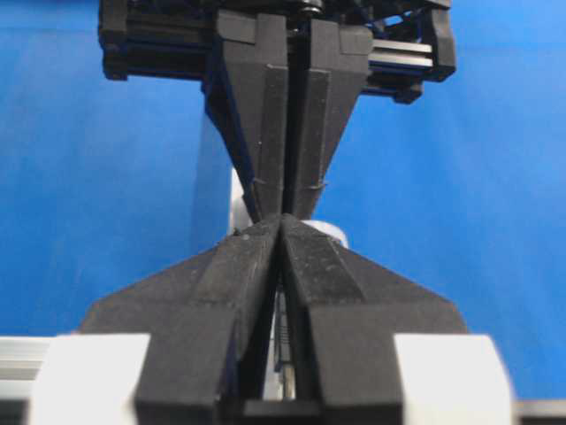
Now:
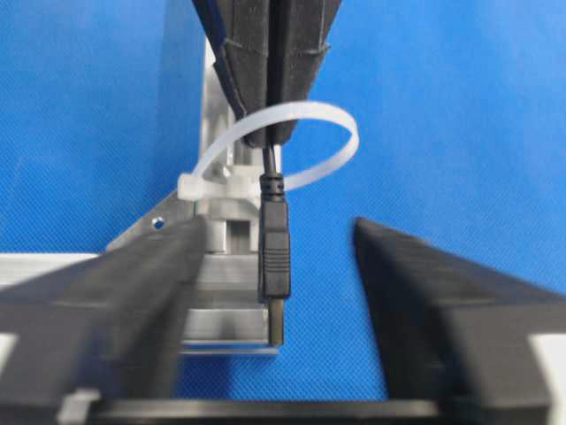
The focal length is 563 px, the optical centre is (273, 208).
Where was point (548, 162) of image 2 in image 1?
[504, 274]
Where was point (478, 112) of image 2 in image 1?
[445, 235]
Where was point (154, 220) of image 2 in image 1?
hidden
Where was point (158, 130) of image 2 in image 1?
[191, 248]
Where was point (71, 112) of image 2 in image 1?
[122, 233]
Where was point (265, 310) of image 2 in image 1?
[279, 380]
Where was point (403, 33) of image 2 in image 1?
[383, 175]
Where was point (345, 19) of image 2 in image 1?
[337, 165]
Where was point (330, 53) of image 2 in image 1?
[326, 190]
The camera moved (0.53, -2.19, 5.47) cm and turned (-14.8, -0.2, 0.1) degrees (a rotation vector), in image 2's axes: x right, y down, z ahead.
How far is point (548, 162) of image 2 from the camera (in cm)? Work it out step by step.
Match in image 1: (504, 274)
Lens distortion: small
Without the rotation = (504, 274) rotated by (14.8, 0.2, -0.1) degrees = (507, 127)
Shift in x = 507 - 548 = -41 px
Pixels from centre = 507 - 273 = 234 px
Depth = (focal length · move right - pixels from centre · move ahead) / shift = (563 · 0.53 - 234 · 5.47) / (-41) = (298.39 - 1279.98) / (-41) = -981.59 / (-41) = 23.9 cm
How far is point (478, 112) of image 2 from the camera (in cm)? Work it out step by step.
Match in image 1: (445, 235)
Lens distortion: small
Without the rotation = (445, 235) rotated by (14.8, 0.2, -0.1) degrees = (451, 87)
Shift in x = 451 - 478 = -27 px
Pixels from centre = 451 - 273 = 178 px
Depth = (focal length · move right - pixels from centre · move ahead) / shift = (563 · 0.53 - 178 · 5.47) / (-27) = (298.39 - 973.66) / (-27) = -675.27 / (-27) = 25.0 cm
